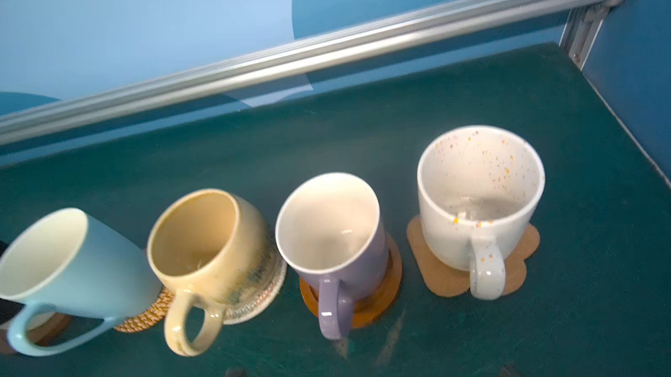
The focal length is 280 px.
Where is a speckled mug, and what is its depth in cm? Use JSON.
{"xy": [480, 170], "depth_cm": 25.3}
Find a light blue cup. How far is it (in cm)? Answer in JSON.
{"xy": [70, 268], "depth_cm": 24.2}
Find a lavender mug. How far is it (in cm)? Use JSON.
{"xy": [328, 229], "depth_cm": 27.5}
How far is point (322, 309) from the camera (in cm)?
20.5
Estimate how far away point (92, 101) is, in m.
0.44
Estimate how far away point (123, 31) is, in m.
0.40
